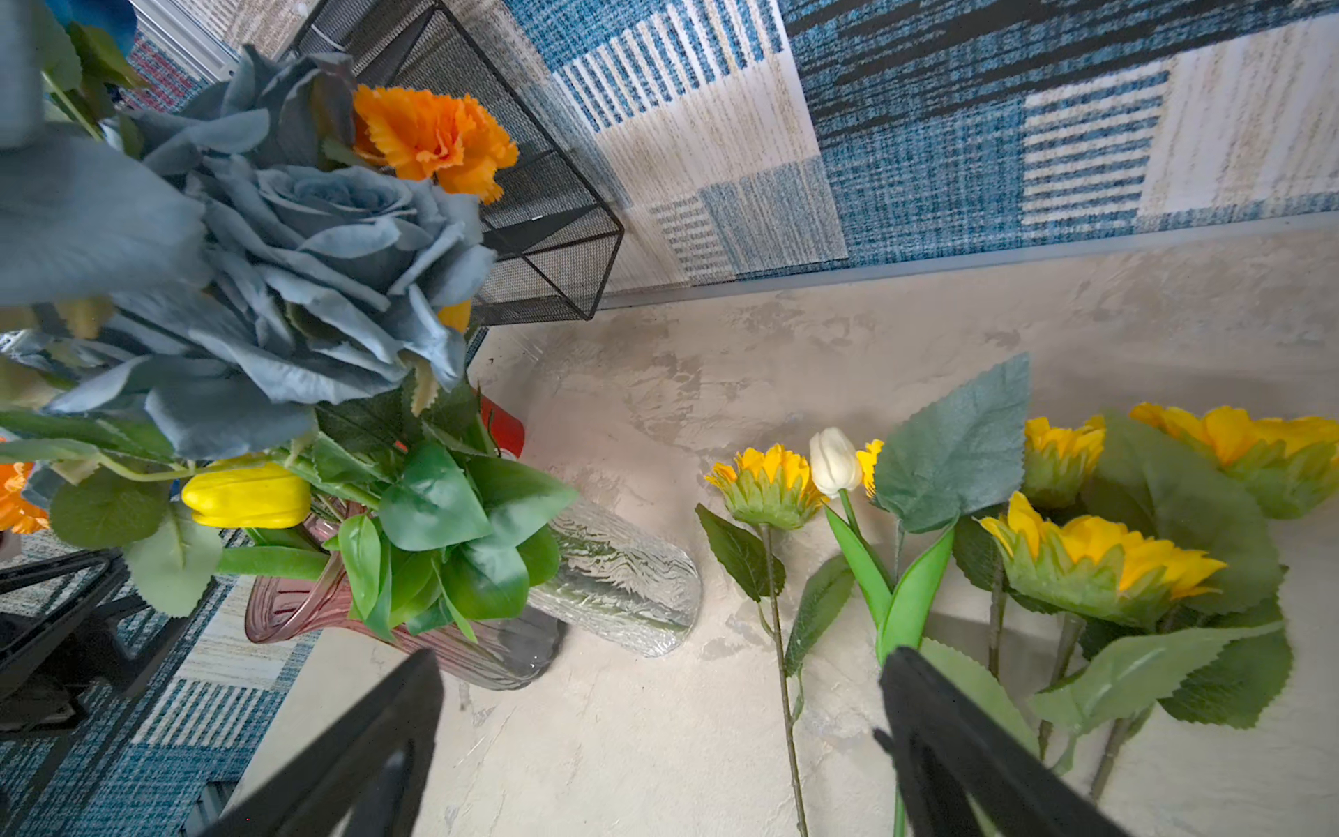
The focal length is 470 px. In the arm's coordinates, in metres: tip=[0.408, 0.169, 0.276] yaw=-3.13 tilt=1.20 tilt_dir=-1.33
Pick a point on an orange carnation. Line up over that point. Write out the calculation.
Orange carnation: at (429, 134)
Going straight down, the gripper lands at: (889, 771)
Gap right in the image: about -0.074 m
Gap up in the image: about 0.185 m
Image right, in the arm's axes = (cos(yaw), sin(yaw)) = (cos(-3.13), sin(-3.13)) = (-1.000, -0.012)
Image up, in the arm's axes = (-sin(yaw), cos(yaw)) = (0.012, -1.000)
Move = gap right * image right + gap up * image up = -0.074 * (-1.000, -0.012) + 0.185 * (0.012, -1.000) = (0.076, -0.184) m
New position = tip + move = (0.408, 0.169) + (0.076, -0.184) = (0.484, -0.015) m
Length of the move = sqrt(0.076^2 + (-0.184)^2) = 0.199 m
Lined up before moving (within 0.02 m)? 0.199 >= 0.02, so no
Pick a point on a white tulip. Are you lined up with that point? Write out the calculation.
White tulip: at (834, 466)
Going straight down, the gripper lands at: (889, 771)
Gap right in the image: about 0.018 m (measured in the arm's xy plane; from this camera angle, the point appears left of the landing spot)
Gap up in the image: about 0.155 m
Image right, in the arm's axes = (cos(yaw), sin(yaw)) = (cos(-3.13), sin(-3.13)) = (-1.000, -0.012)
Image up, in the arm's axes = (-sin(yaw), cos(yaw)) = (0.012, -1.000)
Move = gap right * image right + gap up * image up = 0.018 * (-1.000, -0.012) + 0.155 * (0.012, -1.000) = (-0.016, -0.155) m
New position = tip + move = (0.408, 0.169) + (-0.016, -0.155) = (0.392, 0.014) m
Length of the move = sqrt((-0.016)^2 + (-0.155)^2) = 0.156 m
Lined up (within 0.02 m)? 0.156 >= 0.02, so no
